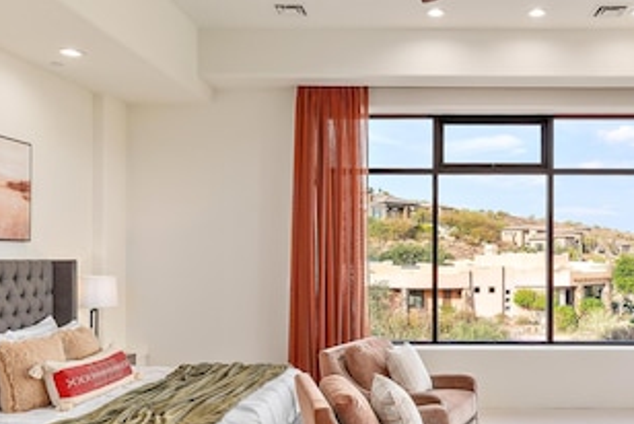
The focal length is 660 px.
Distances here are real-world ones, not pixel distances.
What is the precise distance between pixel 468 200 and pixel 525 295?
3.36 feet

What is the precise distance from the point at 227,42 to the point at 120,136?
130 cm

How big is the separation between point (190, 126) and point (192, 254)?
113cm

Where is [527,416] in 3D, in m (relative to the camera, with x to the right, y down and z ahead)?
(1.77, 1.72, 5.30)

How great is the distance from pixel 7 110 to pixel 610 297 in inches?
196

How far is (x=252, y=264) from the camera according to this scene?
6029 mm

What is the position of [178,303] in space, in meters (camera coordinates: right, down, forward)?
(-1.19, 0.82, 6.10)

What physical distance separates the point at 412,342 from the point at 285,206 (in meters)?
1.67

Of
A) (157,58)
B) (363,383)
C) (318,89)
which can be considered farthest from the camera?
(318,89)

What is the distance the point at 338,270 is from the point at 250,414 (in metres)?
2.41

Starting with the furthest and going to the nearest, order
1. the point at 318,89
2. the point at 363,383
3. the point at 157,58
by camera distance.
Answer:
1. the point at 318,89
2. the point at 157,58
3. the point at 363,383

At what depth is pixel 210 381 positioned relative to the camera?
4268mm

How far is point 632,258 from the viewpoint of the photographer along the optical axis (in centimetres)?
574

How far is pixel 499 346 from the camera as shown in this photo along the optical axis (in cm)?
568

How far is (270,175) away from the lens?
604 centimetres

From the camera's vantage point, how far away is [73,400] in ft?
12.3

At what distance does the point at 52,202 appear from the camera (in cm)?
527

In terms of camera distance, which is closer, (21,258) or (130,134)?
(21,258)

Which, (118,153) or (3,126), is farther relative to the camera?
(118,153)

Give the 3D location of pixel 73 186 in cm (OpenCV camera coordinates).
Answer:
(-184, -19, 553)

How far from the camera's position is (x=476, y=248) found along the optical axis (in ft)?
19.5

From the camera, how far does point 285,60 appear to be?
5.56 meters

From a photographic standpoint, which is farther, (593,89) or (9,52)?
(593,89)
